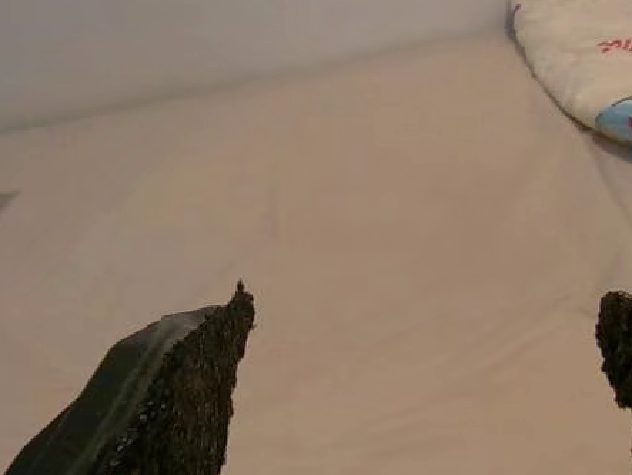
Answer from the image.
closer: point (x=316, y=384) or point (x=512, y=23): point (x=316, y=384)
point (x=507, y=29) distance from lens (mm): 855
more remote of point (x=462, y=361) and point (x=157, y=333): point (x=462, y=361)
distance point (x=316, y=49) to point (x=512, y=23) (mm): 290
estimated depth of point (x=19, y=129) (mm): 939
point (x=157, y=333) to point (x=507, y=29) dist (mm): 892
